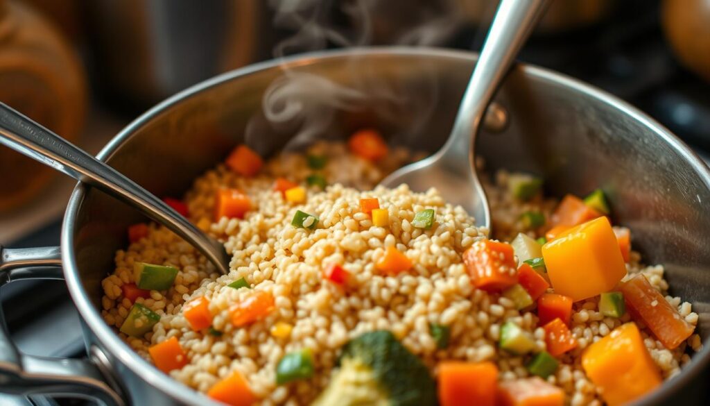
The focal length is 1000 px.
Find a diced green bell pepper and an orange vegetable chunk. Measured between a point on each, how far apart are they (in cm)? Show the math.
Diced green bell pepper: pixel (153, 276), depth: about 37.1 cm
Orange vegetable chunk: pixel (584, 260), depth: about 35.8 cm
Offset in the image plane: about 15.7 cm
Depth offset = 37.1 - 35.8 = 1.3 cm
Distance = sqrt(offset in the image plane^2 + depth offset^2) = sqrt(15.7^2 + 1.3^2) = 15.8 cm
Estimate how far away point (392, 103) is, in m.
0.462
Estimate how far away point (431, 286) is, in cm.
33.9
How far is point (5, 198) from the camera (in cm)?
46.7
